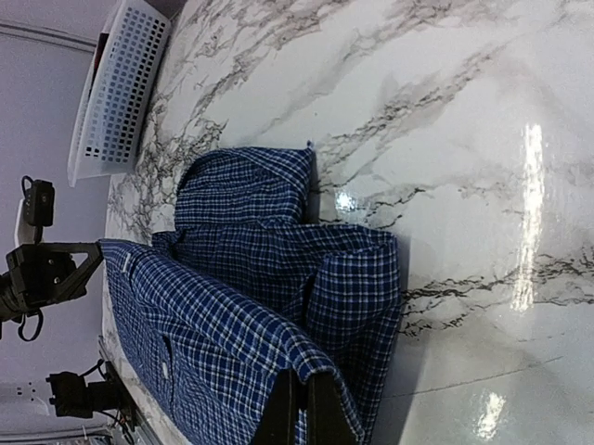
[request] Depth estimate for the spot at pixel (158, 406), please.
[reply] 14.6 inches
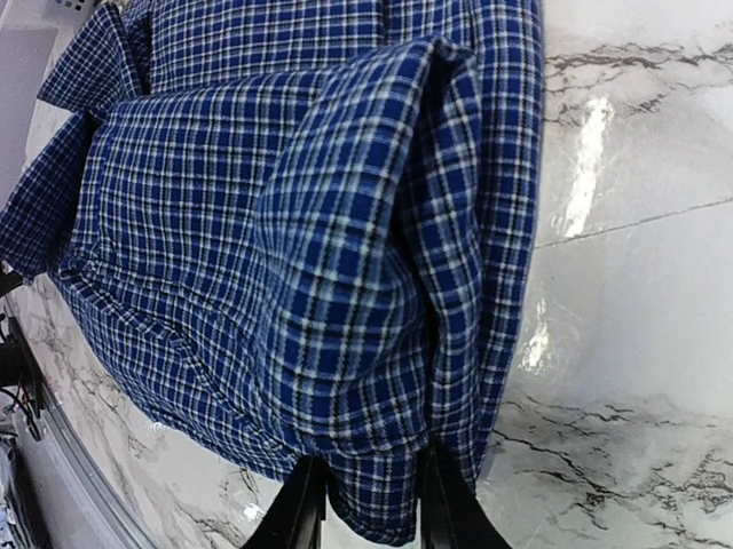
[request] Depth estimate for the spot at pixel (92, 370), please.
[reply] 9.8 inches
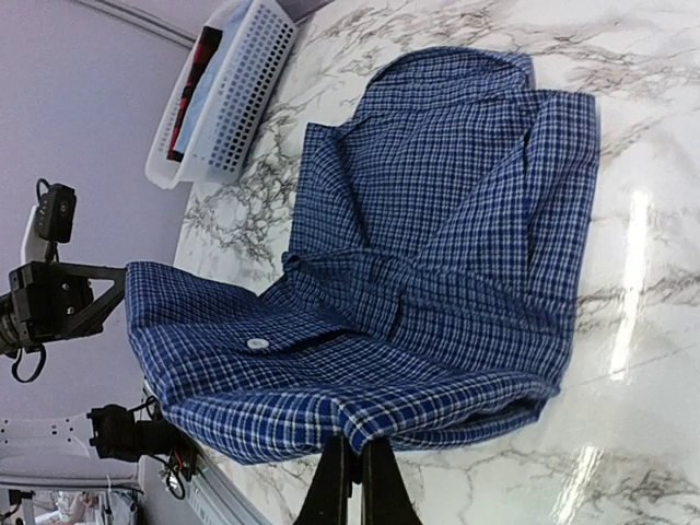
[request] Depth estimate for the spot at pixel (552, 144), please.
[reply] 8.1 inches
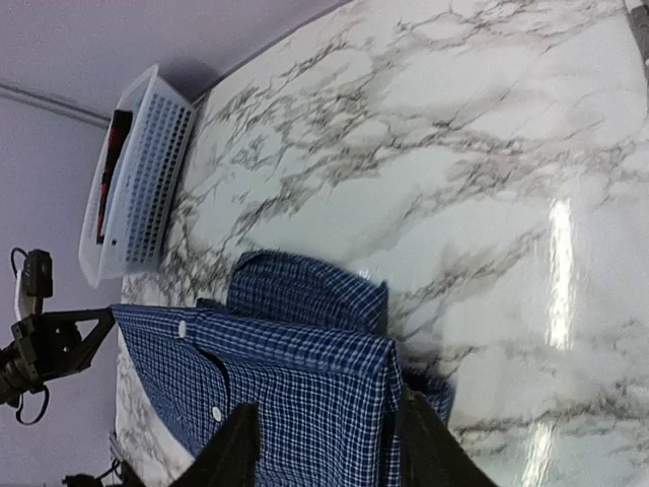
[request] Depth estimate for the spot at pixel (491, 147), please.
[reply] 7.9 inches
